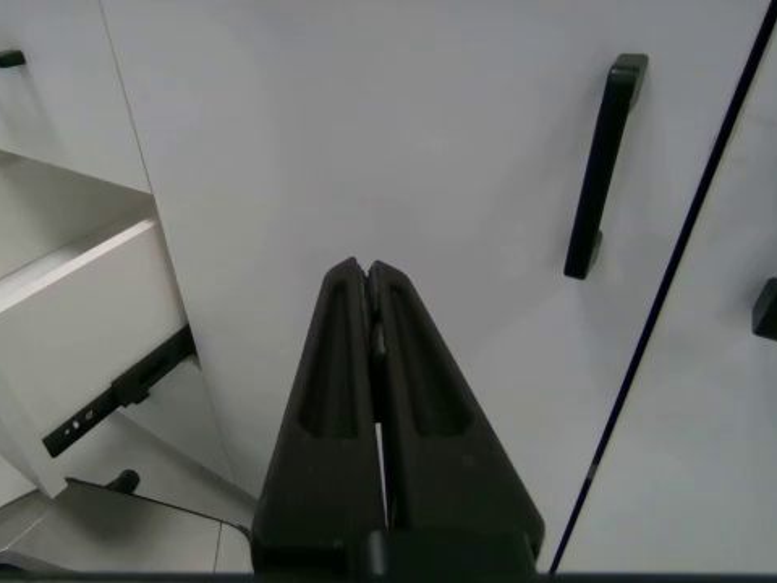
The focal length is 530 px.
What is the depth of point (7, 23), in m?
0.458
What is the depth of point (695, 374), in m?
0.279
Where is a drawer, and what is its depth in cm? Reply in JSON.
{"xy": [42, 107], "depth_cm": 49.7}
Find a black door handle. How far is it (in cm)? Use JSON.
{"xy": [628, 67], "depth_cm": 20.2}
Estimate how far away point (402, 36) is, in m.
0.265
